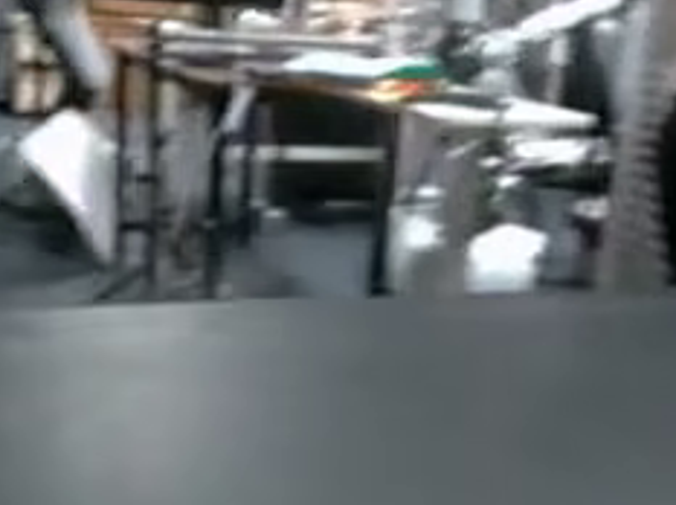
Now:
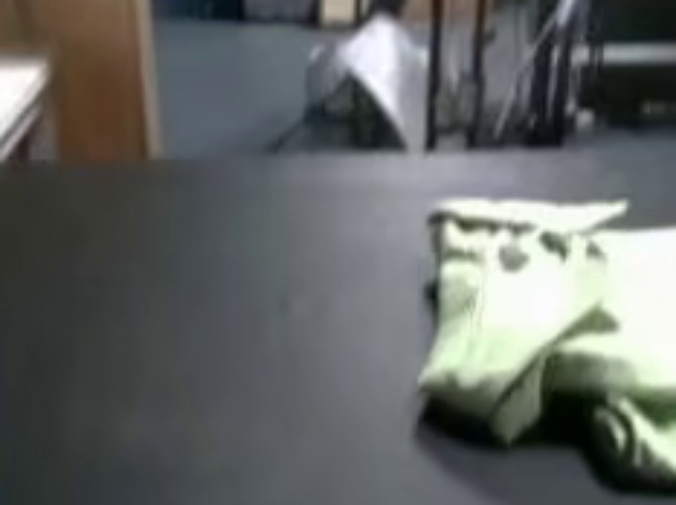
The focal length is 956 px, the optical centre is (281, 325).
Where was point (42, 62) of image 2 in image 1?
out of view
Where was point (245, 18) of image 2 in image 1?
out of view
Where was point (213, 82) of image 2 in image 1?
out of view
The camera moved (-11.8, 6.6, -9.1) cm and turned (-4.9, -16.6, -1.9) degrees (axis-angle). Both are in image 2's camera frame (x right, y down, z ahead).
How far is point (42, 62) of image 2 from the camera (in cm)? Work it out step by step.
Match in image 1: out of view, so can't triangulate
Depth ~ 119.4 cm
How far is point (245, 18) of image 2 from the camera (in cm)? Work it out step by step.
Match in image 1: out of view, so can't triangulate
Depth ~ 643.4 cm
